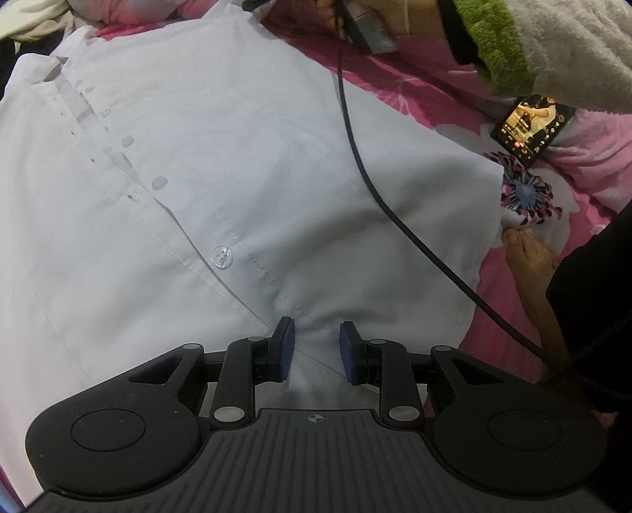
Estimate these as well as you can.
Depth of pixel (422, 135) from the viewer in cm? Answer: 26.3 cm.
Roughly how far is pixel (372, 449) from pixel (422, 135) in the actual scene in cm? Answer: 28.2 cm.
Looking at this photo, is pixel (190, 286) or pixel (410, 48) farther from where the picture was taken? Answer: Pixel (410, 48).
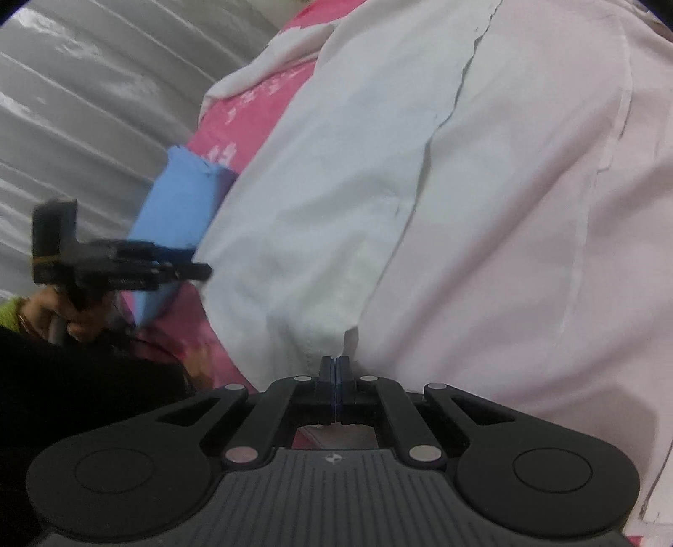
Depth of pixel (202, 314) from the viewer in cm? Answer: 30.6 cm.
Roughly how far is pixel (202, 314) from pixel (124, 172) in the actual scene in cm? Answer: 118.9 cm.
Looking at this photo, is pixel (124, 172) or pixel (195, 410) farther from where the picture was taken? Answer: Pixel (124, 172).
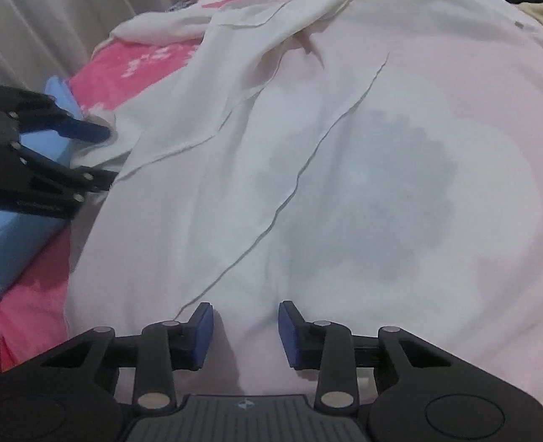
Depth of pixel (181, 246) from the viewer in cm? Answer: 18.5 cm.
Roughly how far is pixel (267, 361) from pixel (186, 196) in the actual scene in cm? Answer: 11.8 cm.
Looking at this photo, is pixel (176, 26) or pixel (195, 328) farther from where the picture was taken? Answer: Pixel (176, 26).
